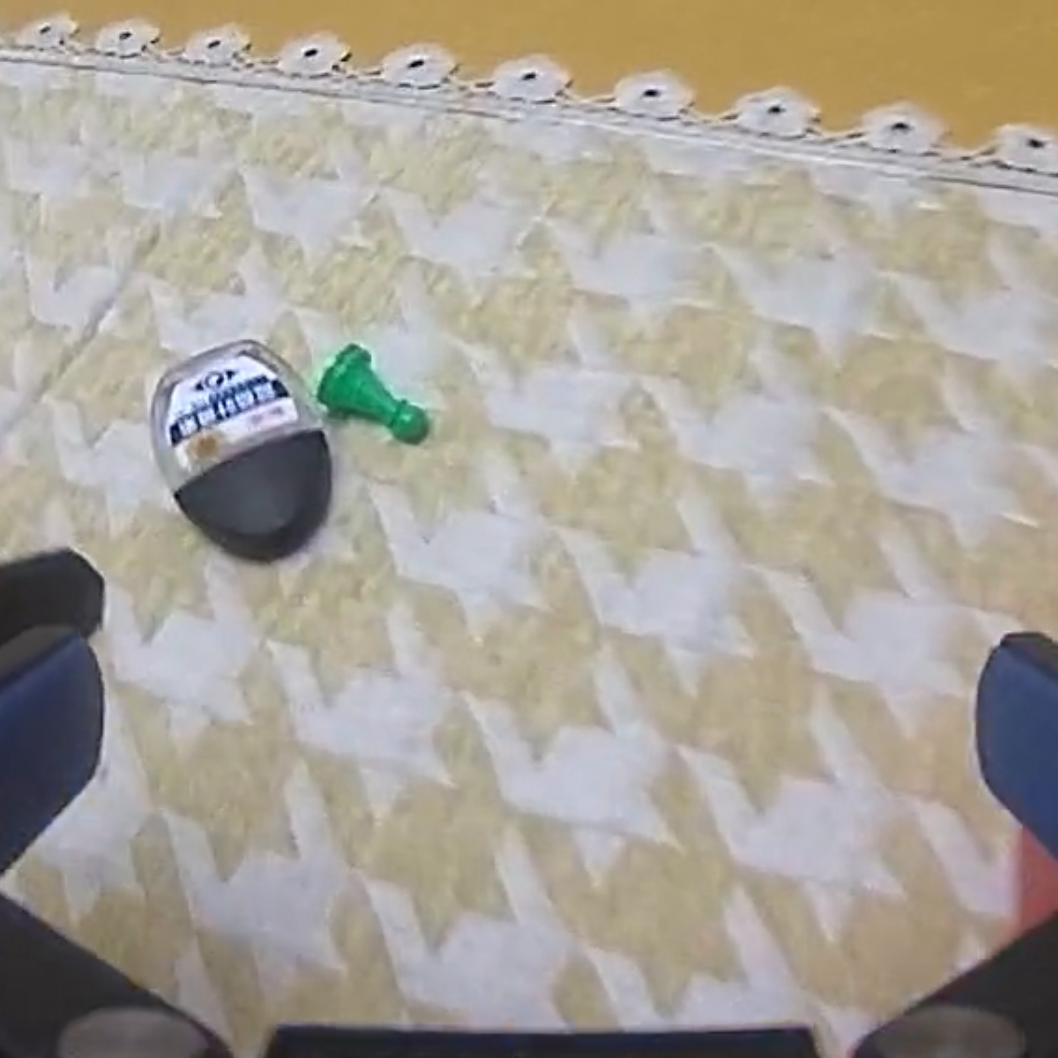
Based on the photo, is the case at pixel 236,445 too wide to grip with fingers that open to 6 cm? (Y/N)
N
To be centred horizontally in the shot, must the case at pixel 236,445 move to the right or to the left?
right
